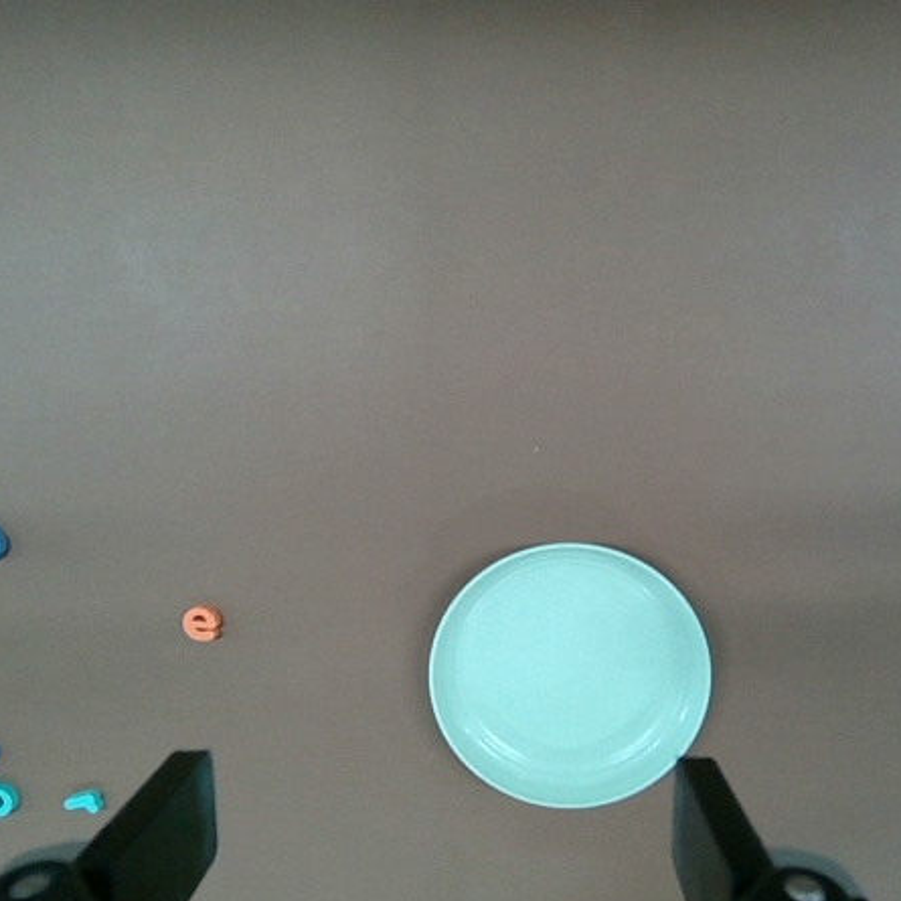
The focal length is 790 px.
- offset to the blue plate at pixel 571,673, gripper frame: 0.065 metres to the right, 0.121 metres down and 0.394 metres forward.
